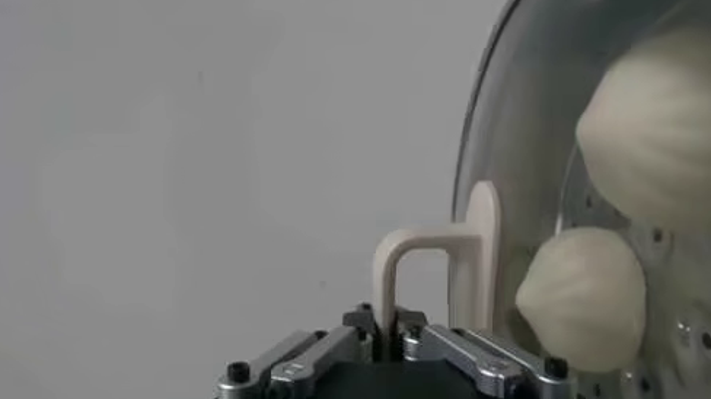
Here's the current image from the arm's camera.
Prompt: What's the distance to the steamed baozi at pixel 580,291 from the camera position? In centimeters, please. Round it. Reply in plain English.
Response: The depth of the steamed baozi at pixel 580,291 is 23 cm.

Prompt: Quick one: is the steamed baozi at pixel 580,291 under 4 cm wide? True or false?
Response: False

